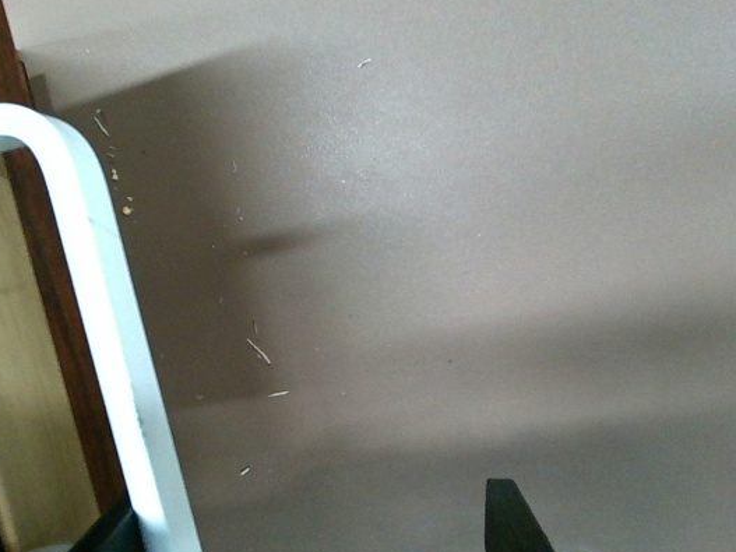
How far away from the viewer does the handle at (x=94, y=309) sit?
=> 0.125 m
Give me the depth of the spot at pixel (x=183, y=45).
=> 0.265 m
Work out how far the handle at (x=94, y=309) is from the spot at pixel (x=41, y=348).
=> 0.037 m
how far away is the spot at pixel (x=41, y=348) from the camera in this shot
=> 0.148 m
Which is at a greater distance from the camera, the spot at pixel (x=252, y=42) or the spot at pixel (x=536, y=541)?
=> The spot at pixel (x=252, y=42)
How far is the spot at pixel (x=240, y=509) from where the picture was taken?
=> 0.284 m
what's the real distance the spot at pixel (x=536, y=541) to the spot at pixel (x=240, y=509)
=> 0.210 m
